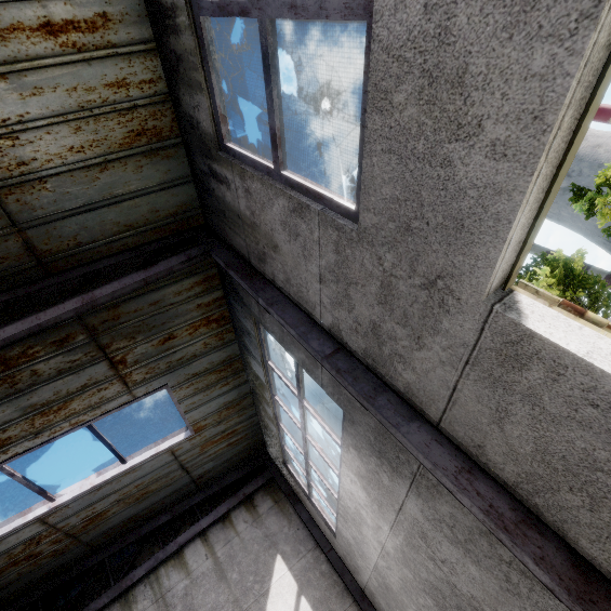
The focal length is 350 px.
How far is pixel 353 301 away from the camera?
2.80 m

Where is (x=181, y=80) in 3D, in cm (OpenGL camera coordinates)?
(-128, 231, -348)

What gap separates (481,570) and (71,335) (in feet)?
18.4

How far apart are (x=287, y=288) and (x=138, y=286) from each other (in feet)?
6.25

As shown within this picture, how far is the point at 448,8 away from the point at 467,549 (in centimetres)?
387

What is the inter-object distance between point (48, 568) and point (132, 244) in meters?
8.62

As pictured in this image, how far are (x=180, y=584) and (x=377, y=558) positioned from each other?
5.60 metres

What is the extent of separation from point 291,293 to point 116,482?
6828mm

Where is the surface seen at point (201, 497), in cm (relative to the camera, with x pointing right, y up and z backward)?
(-291, -535, -952)

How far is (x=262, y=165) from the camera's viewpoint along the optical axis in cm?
309

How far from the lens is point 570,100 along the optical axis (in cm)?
122

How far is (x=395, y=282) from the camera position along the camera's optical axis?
2291 millimetres

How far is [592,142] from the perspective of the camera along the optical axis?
3149 inches

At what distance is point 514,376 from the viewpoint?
188cm

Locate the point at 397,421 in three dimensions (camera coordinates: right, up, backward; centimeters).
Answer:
(71, -90, -274)

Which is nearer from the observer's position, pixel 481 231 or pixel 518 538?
pixel 481 231

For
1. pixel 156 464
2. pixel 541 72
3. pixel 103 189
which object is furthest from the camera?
pixel 156 464

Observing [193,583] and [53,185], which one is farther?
[193,583]

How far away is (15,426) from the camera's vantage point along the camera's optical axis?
5297 millimetres

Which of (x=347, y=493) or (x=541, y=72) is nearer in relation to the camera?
(x=541, y=72)

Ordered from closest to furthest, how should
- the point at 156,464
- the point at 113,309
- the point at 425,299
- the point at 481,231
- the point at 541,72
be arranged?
the point at 541,72, the point at 481,231, the point at 425,299, the point at 113,309, the point at 156,464

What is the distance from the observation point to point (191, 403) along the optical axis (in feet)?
23.9

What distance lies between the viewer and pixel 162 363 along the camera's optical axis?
619 cm
